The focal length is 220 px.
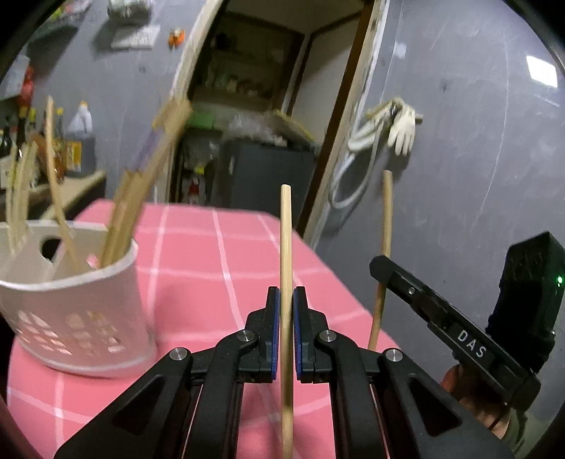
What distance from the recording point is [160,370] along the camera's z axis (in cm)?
5.5

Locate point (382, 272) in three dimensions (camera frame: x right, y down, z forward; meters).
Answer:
(0.072, 0.025, 0.145)

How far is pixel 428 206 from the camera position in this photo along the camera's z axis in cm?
64.6

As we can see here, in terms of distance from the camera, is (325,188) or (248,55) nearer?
(325,188)

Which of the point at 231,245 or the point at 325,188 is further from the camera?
the point at 325,188

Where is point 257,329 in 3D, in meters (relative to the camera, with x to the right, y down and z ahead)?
(-0.011, 0.039, 0.086)

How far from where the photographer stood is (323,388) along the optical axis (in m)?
0.189

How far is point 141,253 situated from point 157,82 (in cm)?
61.9

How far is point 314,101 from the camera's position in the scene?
1.374m

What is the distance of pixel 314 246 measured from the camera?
3.682ft

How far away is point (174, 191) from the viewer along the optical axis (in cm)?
150.2

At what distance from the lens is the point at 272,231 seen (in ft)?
1.519

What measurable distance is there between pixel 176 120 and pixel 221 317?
0.216m

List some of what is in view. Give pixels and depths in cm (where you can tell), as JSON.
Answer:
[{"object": "pink checked tablecloth", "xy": [198, 268], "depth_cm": 30.0}, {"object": "doorway", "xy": [247, 117], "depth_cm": 118.4}, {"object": "glove", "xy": [403, 127], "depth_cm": 62.9}, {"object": "white perforated utensil holder", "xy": [78, 318]}, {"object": "wooden chopstick", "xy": [285, 244], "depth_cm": 14.2}]

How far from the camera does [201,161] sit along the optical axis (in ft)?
5.961

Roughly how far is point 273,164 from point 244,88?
1.116 metres

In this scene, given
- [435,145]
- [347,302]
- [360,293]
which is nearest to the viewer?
[347,302]

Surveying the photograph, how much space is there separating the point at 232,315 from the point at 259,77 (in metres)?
2.139
